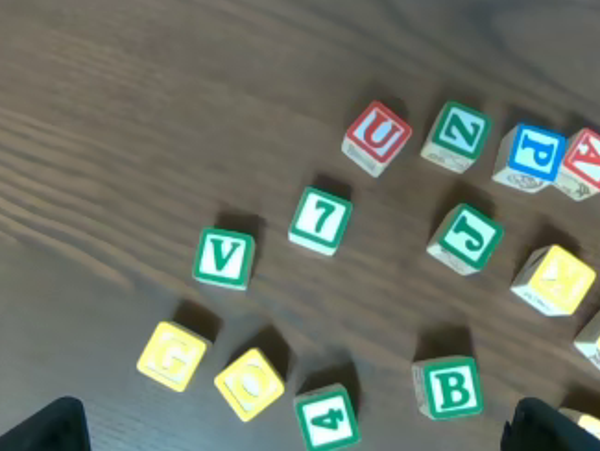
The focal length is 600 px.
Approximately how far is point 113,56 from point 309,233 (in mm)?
182

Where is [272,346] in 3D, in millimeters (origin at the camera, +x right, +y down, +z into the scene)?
(-17, 74, 366)

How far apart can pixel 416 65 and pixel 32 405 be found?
323 mm

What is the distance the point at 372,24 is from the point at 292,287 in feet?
0.60

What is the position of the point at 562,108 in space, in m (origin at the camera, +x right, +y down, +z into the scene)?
(0.173, -0.077, 0.396)

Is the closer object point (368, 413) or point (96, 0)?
point (368, 413)

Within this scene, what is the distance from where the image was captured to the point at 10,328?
14.38 inches

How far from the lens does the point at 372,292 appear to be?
0.37m

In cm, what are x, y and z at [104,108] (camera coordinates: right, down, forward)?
(-12.8, -7.7, 39.1)

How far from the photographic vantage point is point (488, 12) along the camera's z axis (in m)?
0.41

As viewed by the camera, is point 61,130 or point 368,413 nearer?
point 368,413

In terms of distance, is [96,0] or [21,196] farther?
[96,0]

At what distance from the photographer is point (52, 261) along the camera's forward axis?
37.3cm

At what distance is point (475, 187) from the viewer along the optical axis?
385 millimetres

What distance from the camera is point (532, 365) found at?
367 mm

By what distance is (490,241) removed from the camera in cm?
34.9

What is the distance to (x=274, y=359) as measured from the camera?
36.5 centimetres

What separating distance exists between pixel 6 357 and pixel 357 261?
223 mm

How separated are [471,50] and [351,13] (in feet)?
0.28

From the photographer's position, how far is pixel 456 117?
362 millimetres

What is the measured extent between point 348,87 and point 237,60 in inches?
2.98
